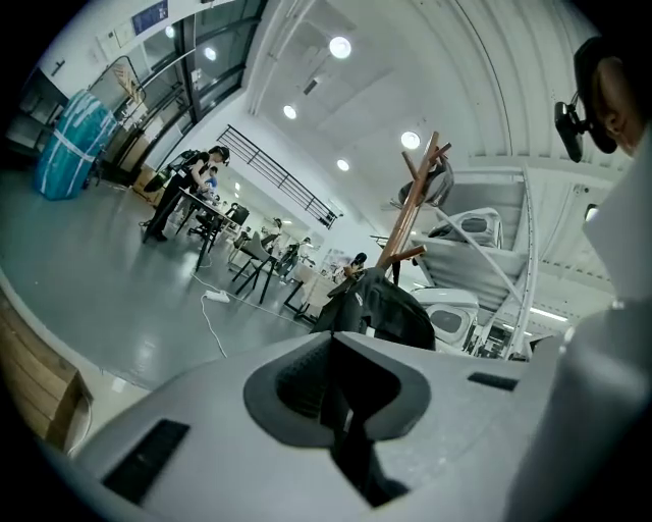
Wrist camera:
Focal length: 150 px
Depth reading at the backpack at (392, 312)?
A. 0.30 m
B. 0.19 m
A
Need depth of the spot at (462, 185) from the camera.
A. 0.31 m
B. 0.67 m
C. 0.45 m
B
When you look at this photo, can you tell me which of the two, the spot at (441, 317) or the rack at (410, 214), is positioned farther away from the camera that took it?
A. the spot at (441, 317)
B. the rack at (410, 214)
A
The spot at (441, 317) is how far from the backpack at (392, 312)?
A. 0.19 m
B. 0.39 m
B
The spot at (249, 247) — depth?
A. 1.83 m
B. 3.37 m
A
